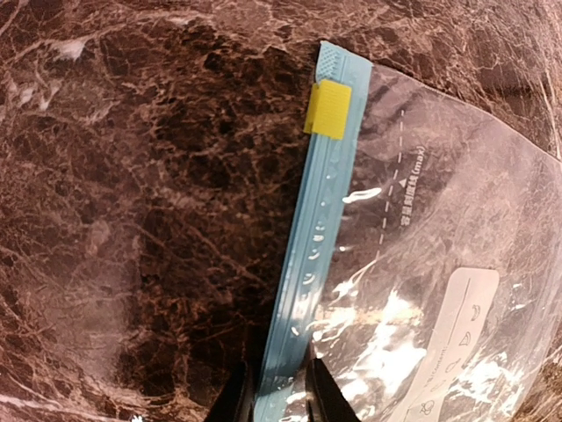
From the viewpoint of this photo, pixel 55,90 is 6.4 centimetres away.
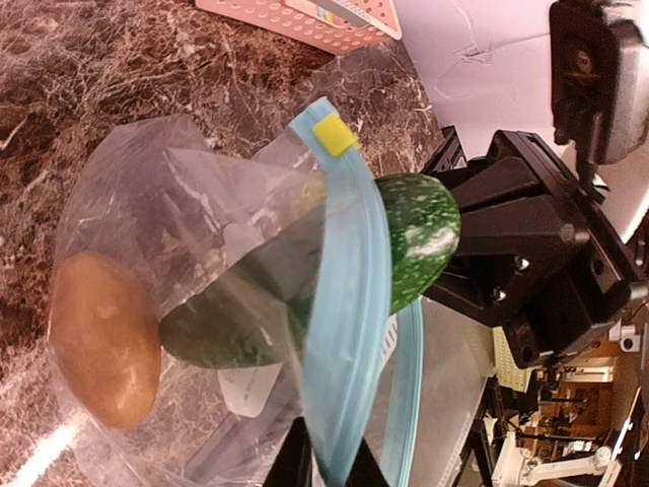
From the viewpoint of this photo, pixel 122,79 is 19.2 centimetres away.
